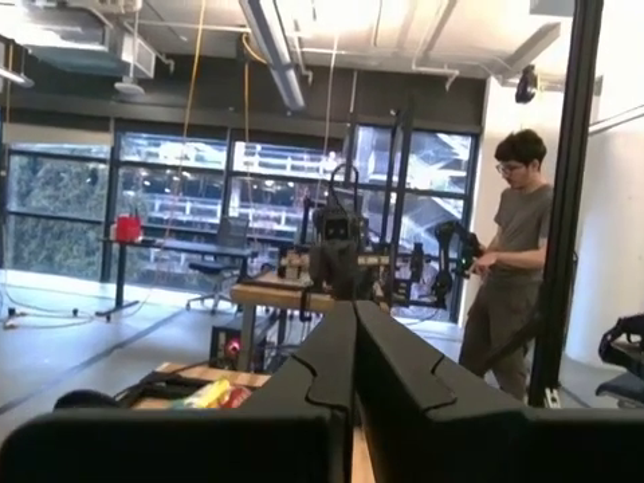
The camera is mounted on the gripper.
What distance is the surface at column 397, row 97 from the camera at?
Approximately 4.74 m.
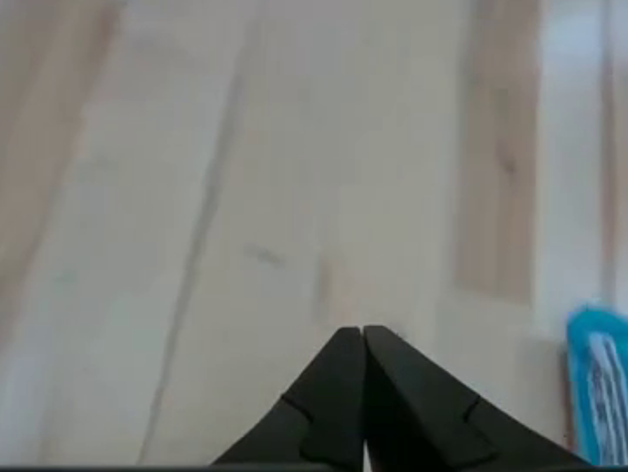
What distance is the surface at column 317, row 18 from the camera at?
Approximately 0.23 m.
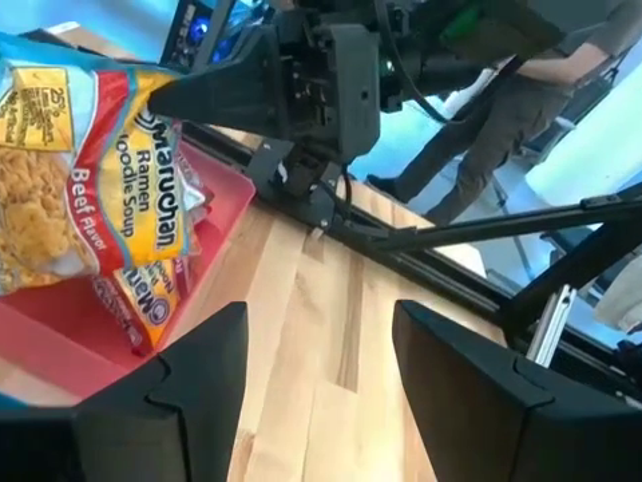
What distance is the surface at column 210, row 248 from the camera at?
Approximately 0.41 m.
